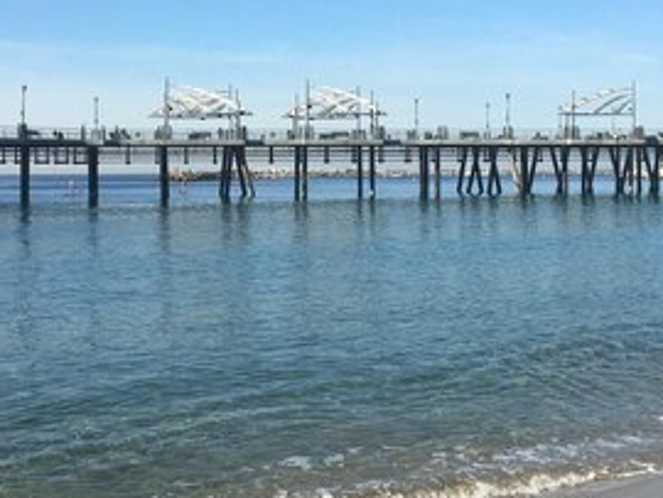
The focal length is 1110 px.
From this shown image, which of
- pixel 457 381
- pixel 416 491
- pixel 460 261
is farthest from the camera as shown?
pixel 460 261

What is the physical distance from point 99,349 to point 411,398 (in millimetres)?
6696

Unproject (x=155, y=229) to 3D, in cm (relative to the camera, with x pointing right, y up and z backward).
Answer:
(-881, 101, -5639)

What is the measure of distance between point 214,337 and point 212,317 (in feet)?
8.90

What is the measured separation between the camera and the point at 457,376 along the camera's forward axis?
1667 centimetres

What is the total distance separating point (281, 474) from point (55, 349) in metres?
9.17

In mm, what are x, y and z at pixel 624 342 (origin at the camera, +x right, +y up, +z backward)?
(5285, -1682, -19807)

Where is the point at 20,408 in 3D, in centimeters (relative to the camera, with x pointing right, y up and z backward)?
(-403, -207, -1477)

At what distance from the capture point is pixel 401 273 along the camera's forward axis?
3249 cm

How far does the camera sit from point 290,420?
45.3 ft

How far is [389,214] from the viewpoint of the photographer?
6907 cm

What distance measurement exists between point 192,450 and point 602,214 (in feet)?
190

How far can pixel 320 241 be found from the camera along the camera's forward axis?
46944mm

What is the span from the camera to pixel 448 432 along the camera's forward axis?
1311 cm

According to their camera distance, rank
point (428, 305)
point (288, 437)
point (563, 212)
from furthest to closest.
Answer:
point (563, 212) > point (428, 305) > point (288, 437)

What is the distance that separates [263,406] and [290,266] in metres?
20.8

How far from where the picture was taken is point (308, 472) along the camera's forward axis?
1140cm

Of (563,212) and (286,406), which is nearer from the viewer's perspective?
(286,406)

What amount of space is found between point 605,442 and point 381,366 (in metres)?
5.34

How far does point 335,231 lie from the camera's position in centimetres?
5353

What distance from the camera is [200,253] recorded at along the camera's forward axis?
40958 millimetres

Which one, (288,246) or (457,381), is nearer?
(457,381)

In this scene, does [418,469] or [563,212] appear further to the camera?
[563,212]
